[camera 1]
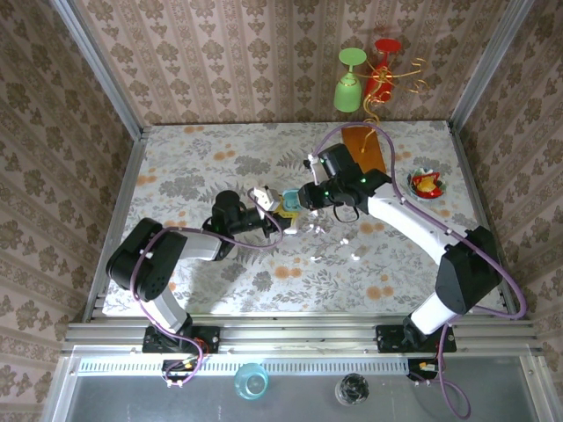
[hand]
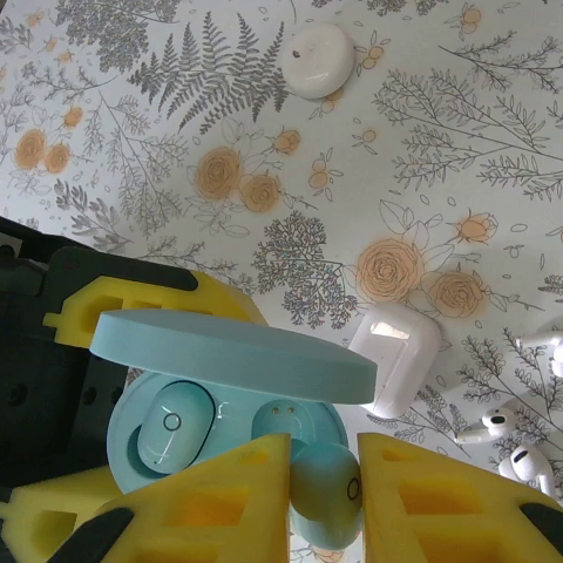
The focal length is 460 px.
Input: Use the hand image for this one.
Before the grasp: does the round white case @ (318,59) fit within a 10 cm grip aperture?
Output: Yes
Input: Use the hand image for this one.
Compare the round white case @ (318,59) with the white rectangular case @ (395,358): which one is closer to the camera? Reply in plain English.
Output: The nearer one is the white rectangular case.
